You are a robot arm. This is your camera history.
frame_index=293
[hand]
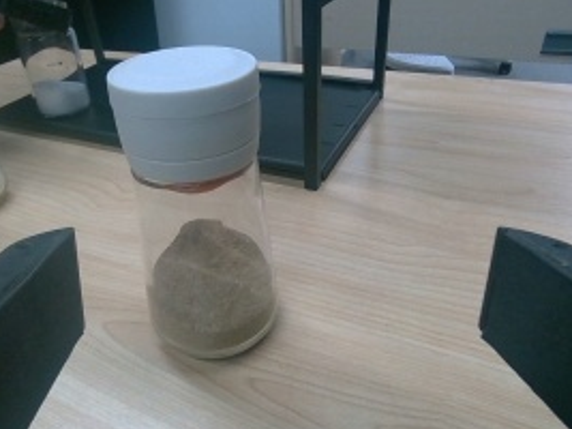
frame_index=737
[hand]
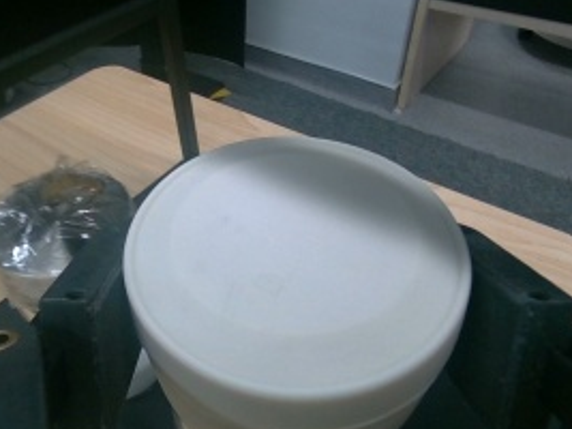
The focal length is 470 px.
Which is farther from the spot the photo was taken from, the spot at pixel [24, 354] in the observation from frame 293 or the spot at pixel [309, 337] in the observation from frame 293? The spot at pixel [309, 337] in the observation from frame 293 is the farther one.
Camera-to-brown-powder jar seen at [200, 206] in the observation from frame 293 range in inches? Depth: 7.4 inches.
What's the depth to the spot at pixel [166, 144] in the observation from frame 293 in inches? 6.6 inches.
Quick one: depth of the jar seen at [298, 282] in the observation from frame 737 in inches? It's 2.8 inches away.
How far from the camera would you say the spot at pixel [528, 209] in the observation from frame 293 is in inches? Maybe 13.9 inches.
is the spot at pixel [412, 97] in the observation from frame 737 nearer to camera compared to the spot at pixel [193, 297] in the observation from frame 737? No
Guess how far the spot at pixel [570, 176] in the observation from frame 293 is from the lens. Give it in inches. Maybe 15.3 inches.
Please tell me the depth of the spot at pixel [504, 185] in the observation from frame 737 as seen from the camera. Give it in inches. Approximately 53.1 inches.
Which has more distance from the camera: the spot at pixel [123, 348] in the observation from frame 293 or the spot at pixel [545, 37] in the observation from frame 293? Probably the spot at pixel [545, 37] in the observation from frame 293.
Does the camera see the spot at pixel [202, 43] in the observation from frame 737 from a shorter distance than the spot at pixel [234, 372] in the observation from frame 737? No
